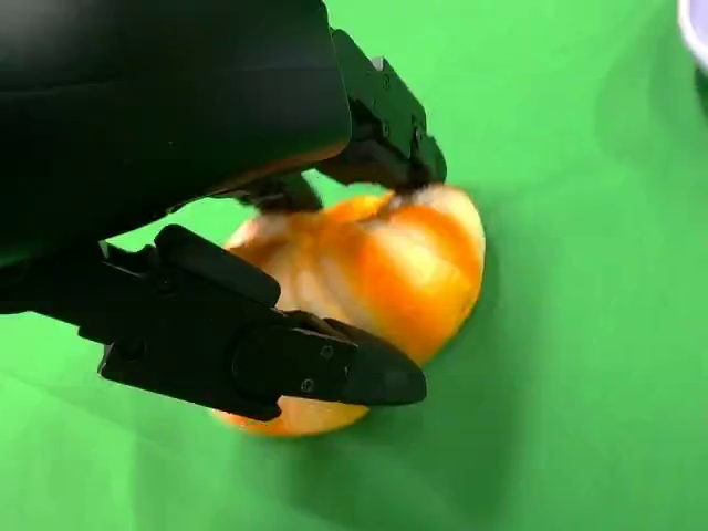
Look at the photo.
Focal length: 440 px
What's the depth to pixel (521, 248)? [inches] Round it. approx. 7in
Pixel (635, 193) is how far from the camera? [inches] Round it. approx. 6in
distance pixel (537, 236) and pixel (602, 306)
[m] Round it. approx. 0.04m
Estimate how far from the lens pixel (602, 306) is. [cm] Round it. approx. 14cm
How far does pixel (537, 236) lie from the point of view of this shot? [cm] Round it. approx. 17cm
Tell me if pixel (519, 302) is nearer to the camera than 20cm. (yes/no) yes
